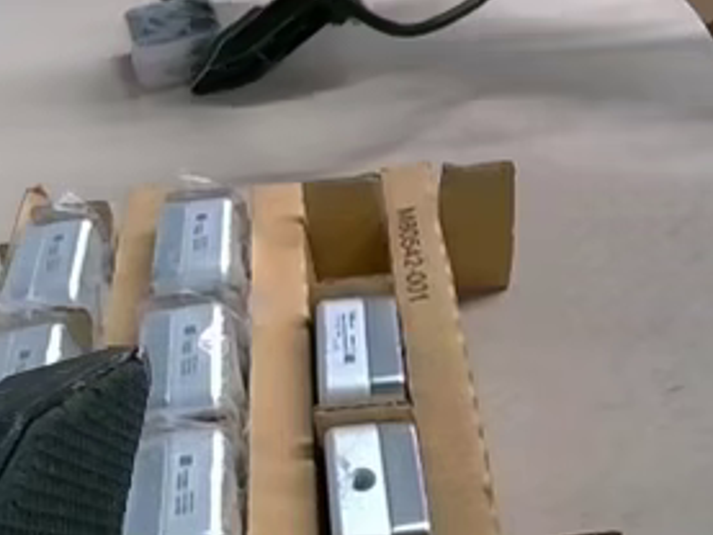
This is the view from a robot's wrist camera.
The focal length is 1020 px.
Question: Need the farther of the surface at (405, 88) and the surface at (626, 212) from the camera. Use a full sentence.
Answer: In this photo, of the surface at (405, 88) and the surface at (626, 212), the more distant one is the surface at (405, 88).

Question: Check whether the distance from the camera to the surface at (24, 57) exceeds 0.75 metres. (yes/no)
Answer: no

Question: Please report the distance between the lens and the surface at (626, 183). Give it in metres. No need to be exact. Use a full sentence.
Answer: The surface at (626, 183) appears at a camera distance of 0.39 metres.

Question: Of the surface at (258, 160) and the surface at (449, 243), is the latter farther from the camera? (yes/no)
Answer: no

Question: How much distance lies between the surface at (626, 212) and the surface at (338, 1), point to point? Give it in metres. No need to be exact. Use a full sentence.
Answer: The actual distance between the surface at (626, 212) and the surface at (338, 1) is close to 0.14 metres.

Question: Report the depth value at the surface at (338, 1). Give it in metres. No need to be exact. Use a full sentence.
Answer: From the viewpoint of this photo, the surface at (338, 1) is 0.42 metres away.

